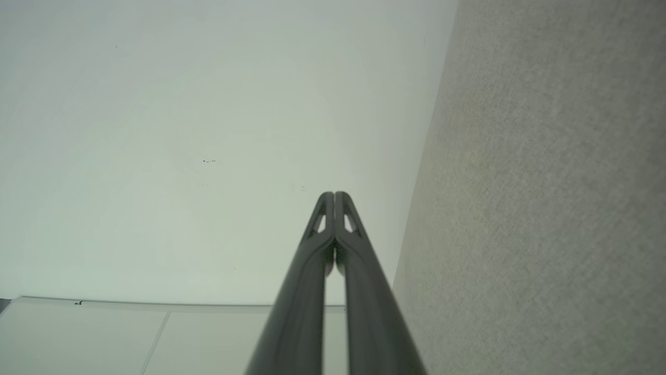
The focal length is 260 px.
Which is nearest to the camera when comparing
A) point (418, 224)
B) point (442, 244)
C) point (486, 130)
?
point (486, 130)

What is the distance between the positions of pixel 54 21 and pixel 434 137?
75.9cm

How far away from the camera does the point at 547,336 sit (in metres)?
0.160

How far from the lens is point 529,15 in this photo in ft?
0.564

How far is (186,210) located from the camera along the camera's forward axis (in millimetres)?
705

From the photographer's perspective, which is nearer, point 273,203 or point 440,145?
point 440,145

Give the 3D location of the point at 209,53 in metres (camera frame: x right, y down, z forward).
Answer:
(-0.259, -0.281, 0.532)

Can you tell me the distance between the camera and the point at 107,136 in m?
0.598

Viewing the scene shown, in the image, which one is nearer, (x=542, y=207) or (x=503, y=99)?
(x=542, y=207)

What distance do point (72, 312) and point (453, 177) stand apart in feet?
4.077

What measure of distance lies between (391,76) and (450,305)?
46.6cm

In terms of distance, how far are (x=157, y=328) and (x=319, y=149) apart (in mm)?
790

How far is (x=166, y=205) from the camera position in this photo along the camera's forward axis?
69.8 cm

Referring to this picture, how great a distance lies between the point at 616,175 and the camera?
4.74 inches

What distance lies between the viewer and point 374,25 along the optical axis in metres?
0.506

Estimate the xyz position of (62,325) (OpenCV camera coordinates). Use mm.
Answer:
(-888, 458, 782)

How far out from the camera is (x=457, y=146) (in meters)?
0.274

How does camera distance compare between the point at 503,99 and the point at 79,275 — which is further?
the point at 79,275

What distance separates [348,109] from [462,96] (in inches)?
14.24

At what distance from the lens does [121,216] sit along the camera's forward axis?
708 mm

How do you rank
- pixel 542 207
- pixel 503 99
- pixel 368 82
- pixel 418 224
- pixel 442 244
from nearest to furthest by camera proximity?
pixel 542 207
pixel 503 99
pixel 442 244
pixel 418 224
pixel 368 82

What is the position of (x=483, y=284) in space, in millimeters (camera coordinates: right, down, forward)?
(135, 87, 224)

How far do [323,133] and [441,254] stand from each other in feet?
1.331
